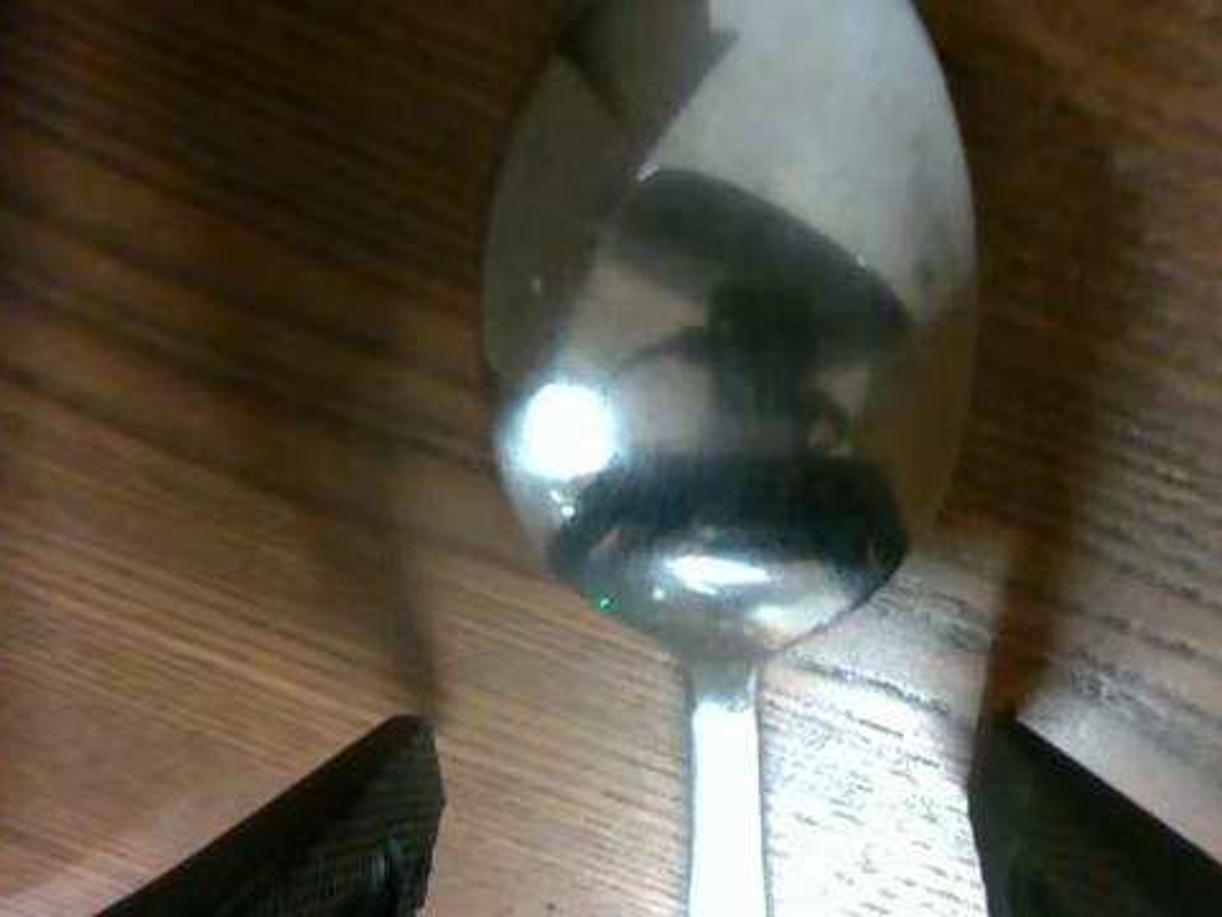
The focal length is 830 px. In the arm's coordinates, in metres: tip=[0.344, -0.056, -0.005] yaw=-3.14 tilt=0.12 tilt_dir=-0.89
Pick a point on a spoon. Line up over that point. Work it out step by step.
Spoon: at (729, 271)
Where the gripper would land: (697, 728)
Offset right in the picture ≈ 0.003 m
Offset up in the picture ≈ 0.055 m
Picture right, in the arm's axes = (cos(yaw), sin(yaw)) = (cos(-3.14), sin(-3.14)) = (-1.000, -0.002)
Picture up, in the arm's axes = (-sin(yaw), cos(yaw)) = (0.002, -1.000)
Move = offset right × picture right + offset up × picture up = 0.003 × (-1.000, -0.002) + 0.055 × (0.002, -1.000) = (-0.003, -0.055) m
Target = tip + move = (0.344, -0.056) + (-0.003, -0.055) = (0.341, -0.111) m
Distance to move = √((-0.003)² + (-0.055)²) = 0.055 m
Lined up before moving (within 0.02 m)? 0.055 ≥ 0.02, so no
